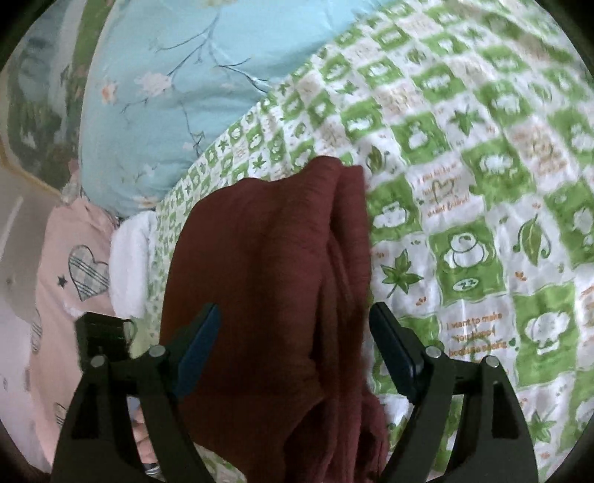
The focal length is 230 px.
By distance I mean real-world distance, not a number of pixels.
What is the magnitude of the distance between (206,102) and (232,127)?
0.230ft

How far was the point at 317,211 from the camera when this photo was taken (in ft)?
0.454

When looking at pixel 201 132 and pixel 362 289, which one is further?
pixel 201 132

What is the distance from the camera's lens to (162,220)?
56.3 cm

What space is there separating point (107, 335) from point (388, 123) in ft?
1.440

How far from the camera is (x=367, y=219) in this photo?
0.497ft

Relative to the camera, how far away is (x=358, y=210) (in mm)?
152

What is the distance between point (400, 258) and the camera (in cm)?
12.6

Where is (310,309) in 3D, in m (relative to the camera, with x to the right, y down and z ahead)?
(0.008, 0.033, 0.114)

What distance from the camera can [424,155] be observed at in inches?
5.07

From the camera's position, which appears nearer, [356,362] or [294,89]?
[356,362]

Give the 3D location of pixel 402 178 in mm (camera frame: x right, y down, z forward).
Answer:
(74, -45, 140)

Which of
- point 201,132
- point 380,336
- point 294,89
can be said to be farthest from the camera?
point 201,132

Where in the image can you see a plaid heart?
(89, 271)

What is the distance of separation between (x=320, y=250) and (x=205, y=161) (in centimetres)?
37.7

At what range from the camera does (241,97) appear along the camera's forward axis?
0.316m

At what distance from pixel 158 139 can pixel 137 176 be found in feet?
0.529

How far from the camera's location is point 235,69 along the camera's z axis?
265mm
